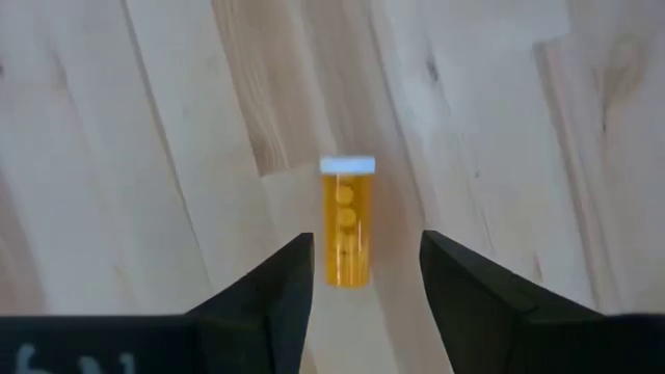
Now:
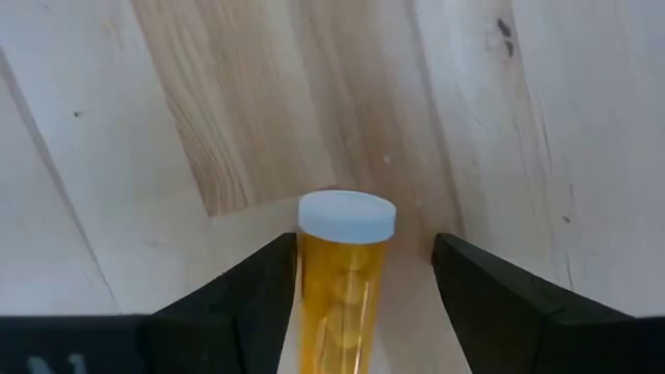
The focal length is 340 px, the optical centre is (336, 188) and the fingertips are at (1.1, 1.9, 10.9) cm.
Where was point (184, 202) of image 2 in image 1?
[244, 161]
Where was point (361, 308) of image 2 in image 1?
[357, 232]
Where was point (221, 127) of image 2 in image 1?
[268, 112]
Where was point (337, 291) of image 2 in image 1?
[340, 220]
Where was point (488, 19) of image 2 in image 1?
[422, 62]
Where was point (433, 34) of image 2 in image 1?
[393, 72]
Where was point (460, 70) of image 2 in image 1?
[409, 93]
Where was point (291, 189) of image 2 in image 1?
[311, 159]
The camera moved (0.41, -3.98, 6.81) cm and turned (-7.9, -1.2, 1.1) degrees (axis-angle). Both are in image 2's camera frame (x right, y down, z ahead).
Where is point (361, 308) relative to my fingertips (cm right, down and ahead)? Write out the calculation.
Same point in image 1: (357, 232)
Lens distortion: small
With the camera's turn undone = (357, 232) rotated by (7.9, 1.2, -1.1) degrees = (364, 184)
Shift in y = 184 - 308 = -124 px
Pixels from centre = 184 - 188 = -4 px
Depth = (focal length * move down - pixels from centre * move ahead) / shift = (340 * (-3.98) - (-4) * 6.81) / (-124) = (-1353.2 - (-27.24)) / (-124) = -1325.96 / (-124) = 10.7 cm
Right of the camera = (x - centre x) * depth / focal length = (361 - 336) * 10.7 / 340 = 0.8 cm
Down from the camera = (y - centre y) * depth / focal length = (308 - 188) * 10.7 / 340 = 3.8 cm
From the fingertips = (right, down, depth) - fingertips = (0.8, 3.8, 10.7) - (1.1, 1.9, 10.9) = (-0.3, 1.9, -0.2) cm
Between the fingers? maybe
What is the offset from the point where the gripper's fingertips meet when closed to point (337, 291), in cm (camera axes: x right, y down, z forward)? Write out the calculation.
Same point in image 1: (340, 220)
Lens distortion: small
With the camera's turn undone = (340, 220) rotated by (7.9, 1.2, -1.1) degrees = (347, 173)
Shift in y = 173 - 291 = -118 px
Pixels from centre = 173 - 188 = -15 px
Depth = (focal length * move down - pixels from centre * move ahead) / shift = (340 * (-3.98) - (-15) * 6.81) / (-118) = (-1353.2 - (-102.15)) / (-118) = -1251.05 / (-118) = 10.6 cm
Right of the camera = (x - centre x) * depth / focal length = (337 - 336) * 10.6 / 340 = 0.0 cm
Down from the camera = (y - centre y) * depth / focal length = (291 - 188) * 10.6 / 340 = 3.2 cm
From the fingertips = (right, down, depth) - fingertips = (0.0, 3.2, 10.6) - (1.1, 1.9, 10.9) = (-1.1, 1.3, -0.3) cm
Between the fingers? maybe
